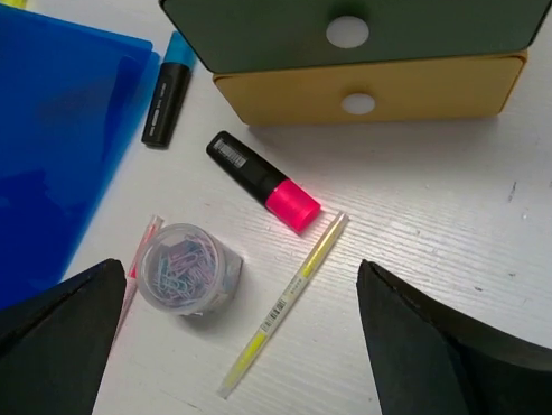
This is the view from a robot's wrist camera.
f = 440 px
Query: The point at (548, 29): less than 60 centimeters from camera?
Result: Yes
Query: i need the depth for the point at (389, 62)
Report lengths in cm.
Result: I'd say 26.1 centimeters.
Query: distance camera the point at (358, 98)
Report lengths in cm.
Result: Looks like 29.5 centimeters.
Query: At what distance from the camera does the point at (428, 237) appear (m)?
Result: About 0.299 meters from the camera.
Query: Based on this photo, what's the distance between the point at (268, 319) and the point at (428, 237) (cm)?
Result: Straight line: 12.4 centimeters.
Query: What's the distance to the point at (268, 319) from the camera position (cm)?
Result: Around 30.8 centimeters.
